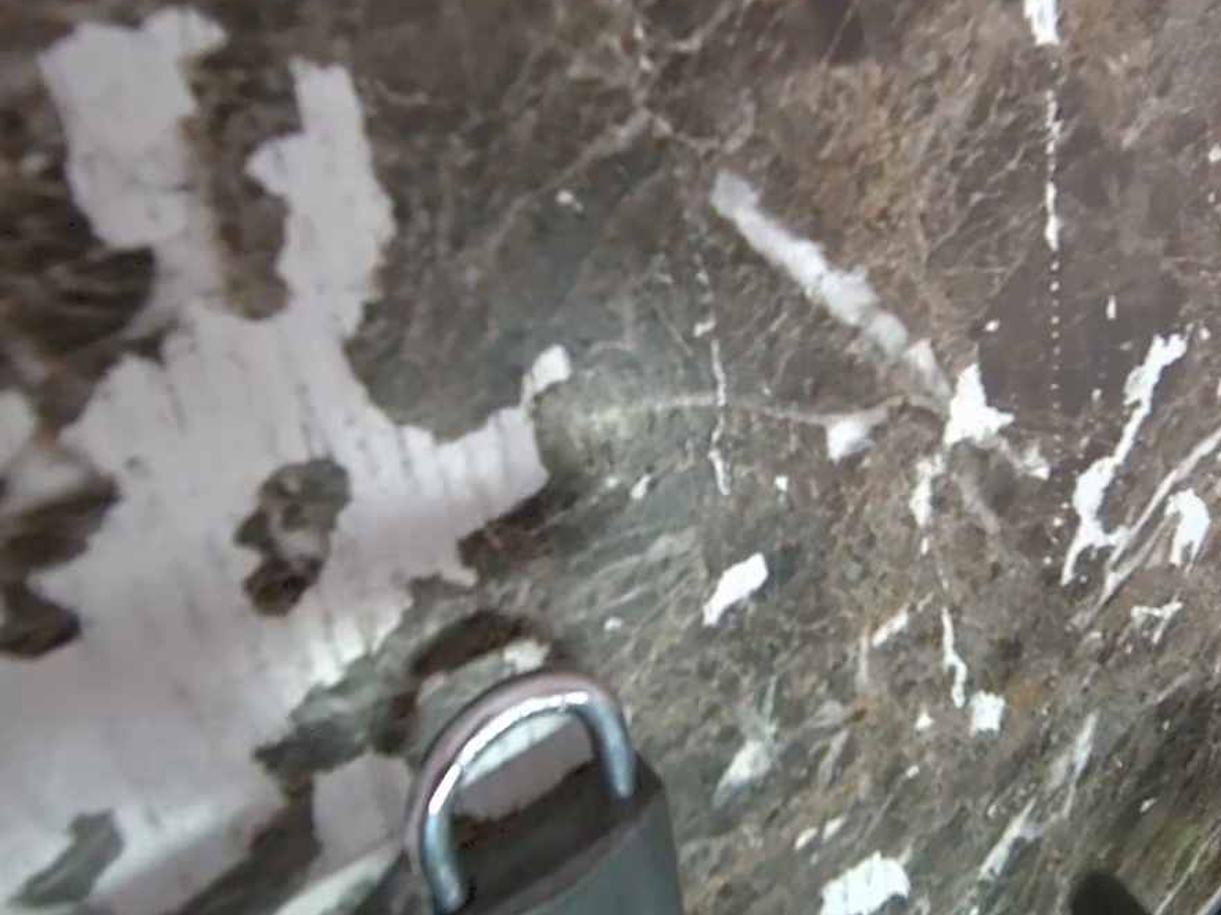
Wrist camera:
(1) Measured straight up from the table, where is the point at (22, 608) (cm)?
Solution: 0.0 centimeters
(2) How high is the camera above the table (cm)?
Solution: 8.5 centimeters
